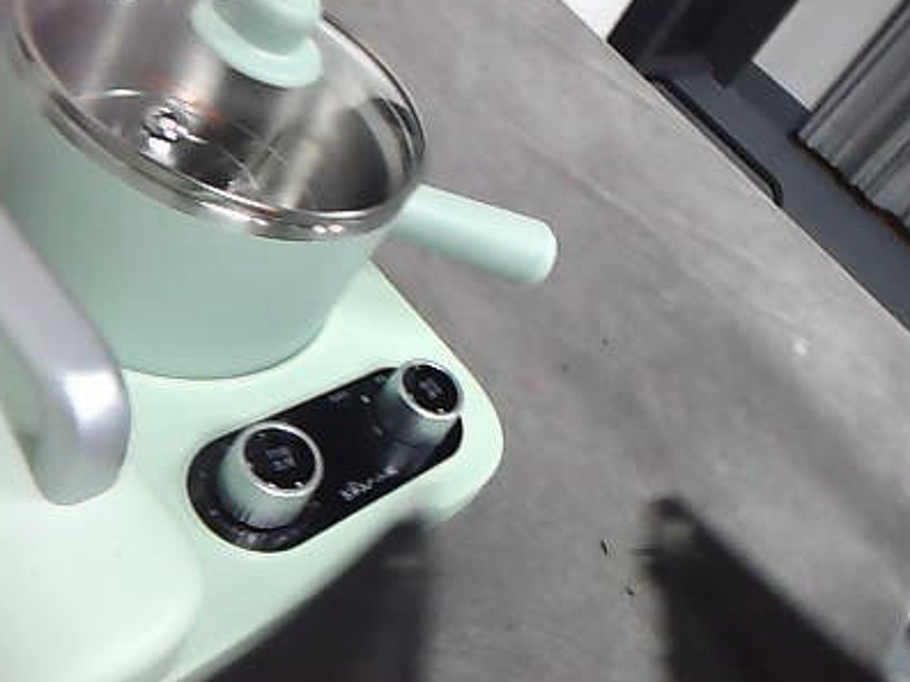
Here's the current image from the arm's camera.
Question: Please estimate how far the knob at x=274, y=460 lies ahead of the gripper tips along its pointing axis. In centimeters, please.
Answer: approximately 21.6 centimeters

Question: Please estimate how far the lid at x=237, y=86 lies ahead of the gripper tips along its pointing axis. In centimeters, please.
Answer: approximately 27.6 centimeters

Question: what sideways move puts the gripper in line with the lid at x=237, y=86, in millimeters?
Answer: 112 millimeters to the left

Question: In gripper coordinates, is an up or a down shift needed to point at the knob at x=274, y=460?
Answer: down

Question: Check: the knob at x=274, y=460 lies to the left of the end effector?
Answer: yep

